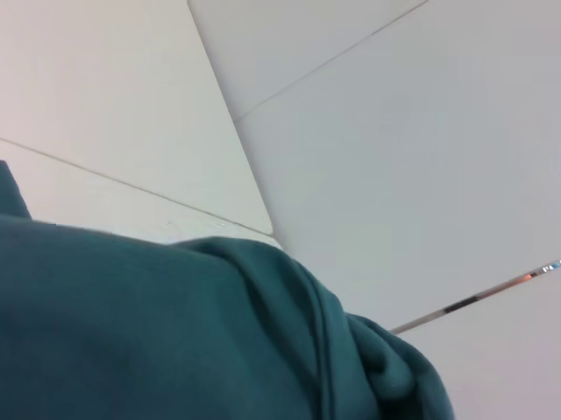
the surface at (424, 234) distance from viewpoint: 641 millimetres
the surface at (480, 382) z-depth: 590 millimetres
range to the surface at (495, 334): 590 millimetres
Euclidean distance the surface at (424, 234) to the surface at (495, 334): 135 millimetres
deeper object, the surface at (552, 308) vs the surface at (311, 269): the surface at (311, 269)
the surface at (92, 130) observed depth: 437 millimetres
